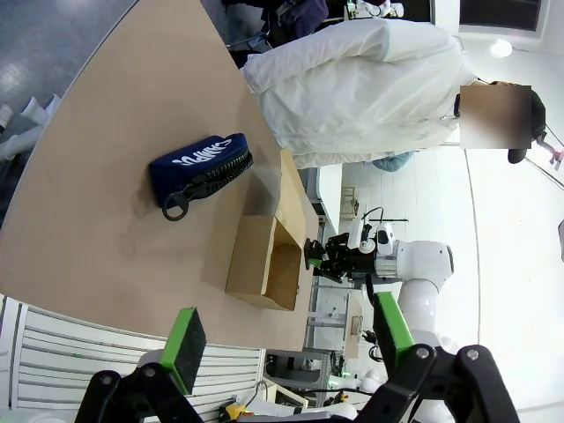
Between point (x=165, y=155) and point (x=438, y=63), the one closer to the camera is point (x=165, y=155).
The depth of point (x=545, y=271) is 3.398 m.
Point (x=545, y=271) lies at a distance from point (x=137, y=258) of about 4.996 m.
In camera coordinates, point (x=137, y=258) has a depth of 0.433 m.
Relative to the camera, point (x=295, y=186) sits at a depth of 0.921 m.
